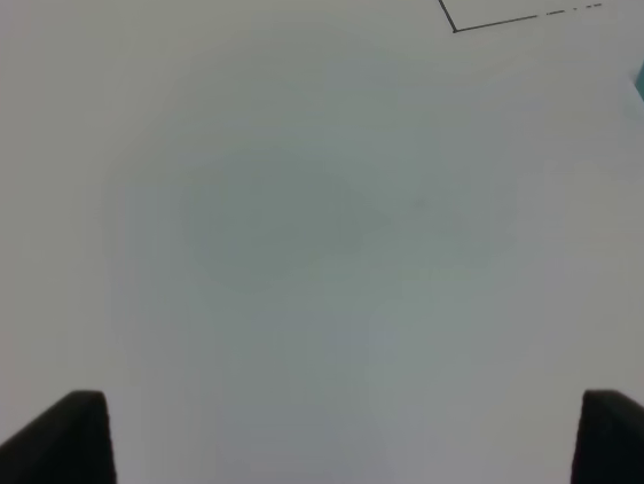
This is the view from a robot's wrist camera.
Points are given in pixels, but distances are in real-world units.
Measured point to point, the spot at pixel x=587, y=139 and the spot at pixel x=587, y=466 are 15 inches apart.
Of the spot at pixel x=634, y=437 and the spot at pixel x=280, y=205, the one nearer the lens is the spot at pixel x=634, y=437.
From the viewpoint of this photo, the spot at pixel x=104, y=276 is 16 inches away.
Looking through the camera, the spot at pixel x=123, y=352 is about 15 inches away.
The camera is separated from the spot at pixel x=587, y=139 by 18 inches.
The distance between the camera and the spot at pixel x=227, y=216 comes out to 17 inches.
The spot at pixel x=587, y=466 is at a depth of 5 inches.
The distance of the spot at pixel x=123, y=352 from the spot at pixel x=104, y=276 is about 2 inches.
